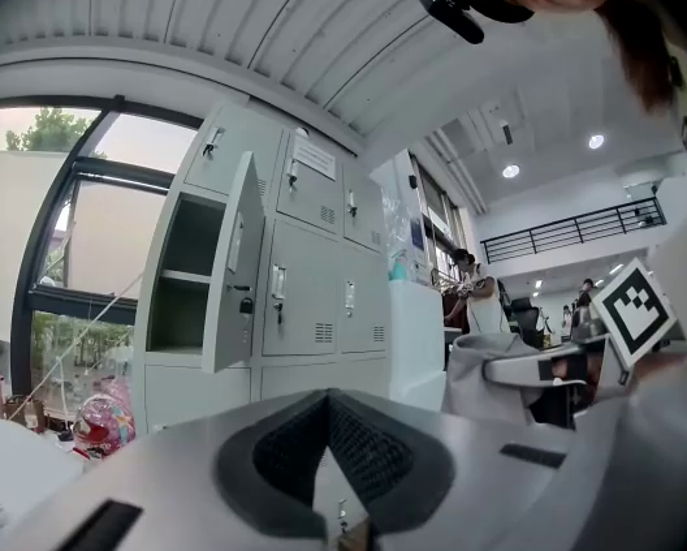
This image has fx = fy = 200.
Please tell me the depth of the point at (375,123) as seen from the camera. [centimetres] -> 170.1 cm
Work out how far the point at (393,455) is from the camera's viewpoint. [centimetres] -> 5.4 cm
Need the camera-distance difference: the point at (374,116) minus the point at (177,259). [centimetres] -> 115.1 cm
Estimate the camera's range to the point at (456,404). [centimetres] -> 19.5 cm
